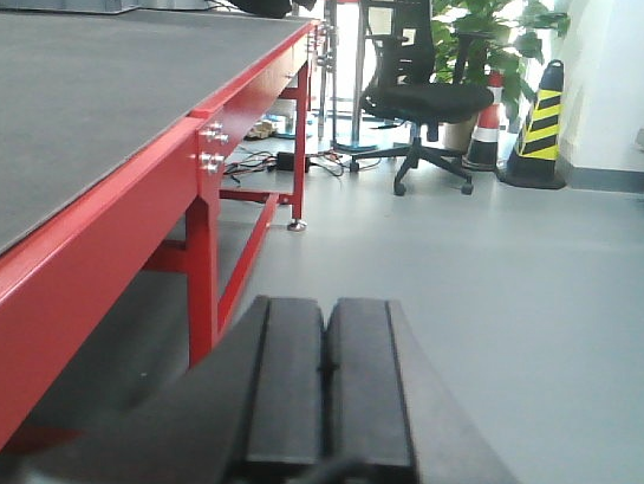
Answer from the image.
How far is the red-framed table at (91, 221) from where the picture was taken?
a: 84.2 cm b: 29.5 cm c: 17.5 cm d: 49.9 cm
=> d
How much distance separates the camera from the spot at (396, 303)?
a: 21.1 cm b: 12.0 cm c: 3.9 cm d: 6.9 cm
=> b
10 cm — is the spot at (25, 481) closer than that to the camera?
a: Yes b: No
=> a
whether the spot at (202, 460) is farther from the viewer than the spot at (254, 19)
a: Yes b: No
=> b
